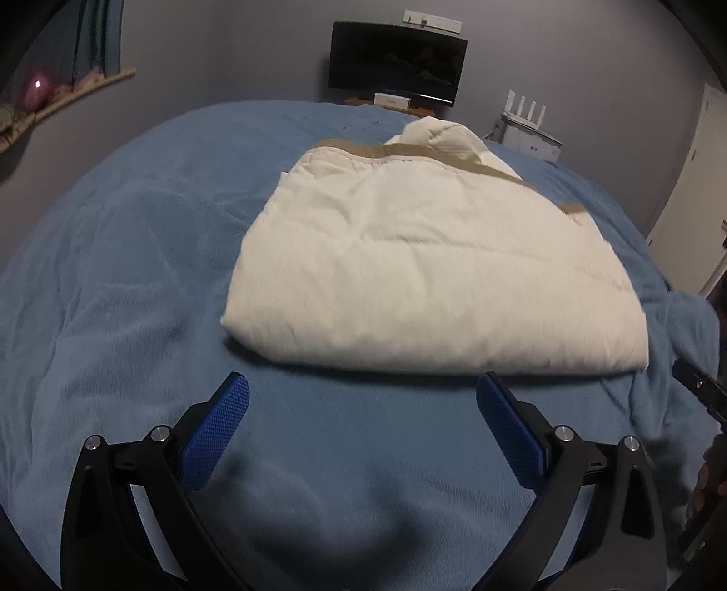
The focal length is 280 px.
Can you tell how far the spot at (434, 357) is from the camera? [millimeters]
205
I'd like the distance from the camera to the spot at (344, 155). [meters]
0.344
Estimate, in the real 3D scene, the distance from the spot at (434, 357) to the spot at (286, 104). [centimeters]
94.0
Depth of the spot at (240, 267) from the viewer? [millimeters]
212
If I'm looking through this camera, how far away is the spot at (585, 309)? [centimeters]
22.1
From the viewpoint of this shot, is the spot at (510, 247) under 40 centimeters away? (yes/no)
yes
